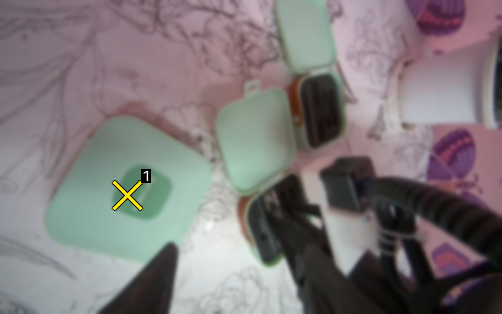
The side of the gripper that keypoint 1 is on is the left.
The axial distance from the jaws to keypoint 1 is 5.4 cm.
